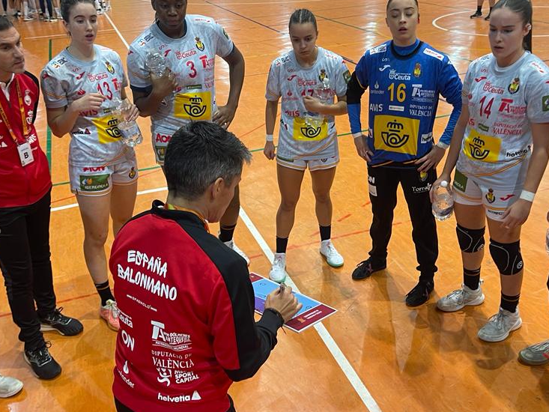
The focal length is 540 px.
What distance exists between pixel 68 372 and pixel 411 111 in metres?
2.81

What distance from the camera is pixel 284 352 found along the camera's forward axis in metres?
3.61

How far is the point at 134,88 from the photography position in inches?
152

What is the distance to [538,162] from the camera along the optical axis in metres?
2.99

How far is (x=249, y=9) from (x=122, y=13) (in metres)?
3.94

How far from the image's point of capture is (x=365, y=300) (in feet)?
13.3

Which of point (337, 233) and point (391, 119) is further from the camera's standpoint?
point (337, 233)

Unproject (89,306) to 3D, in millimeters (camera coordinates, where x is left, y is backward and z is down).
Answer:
(1427, -4232, 778)

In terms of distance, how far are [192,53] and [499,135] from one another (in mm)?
2116

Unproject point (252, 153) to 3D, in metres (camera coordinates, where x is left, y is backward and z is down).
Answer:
(0.26, -6.65, -0.64)

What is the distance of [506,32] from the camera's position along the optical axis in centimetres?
288

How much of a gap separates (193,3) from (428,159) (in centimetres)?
1587

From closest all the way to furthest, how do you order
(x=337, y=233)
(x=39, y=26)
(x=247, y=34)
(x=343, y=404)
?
(x=343, y=404) → (x=337, y=233) → (x=247, y=34) → (x=39, y=26)

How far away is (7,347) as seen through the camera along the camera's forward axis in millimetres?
3823

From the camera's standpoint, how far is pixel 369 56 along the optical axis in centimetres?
368

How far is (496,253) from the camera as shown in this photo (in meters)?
3.37

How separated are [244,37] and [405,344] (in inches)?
409

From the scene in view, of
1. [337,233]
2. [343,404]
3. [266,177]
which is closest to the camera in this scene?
[343,404]

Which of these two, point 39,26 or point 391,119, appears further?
point 39,26

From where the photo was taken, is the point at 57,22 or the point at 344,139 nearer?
the point at 344,139

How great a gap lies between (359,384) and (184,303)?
6.40 feet

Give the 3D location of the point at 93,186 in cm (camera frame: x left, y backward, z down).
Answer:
(119, -361, -13)

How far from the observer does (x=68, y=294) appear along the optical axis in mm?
4379
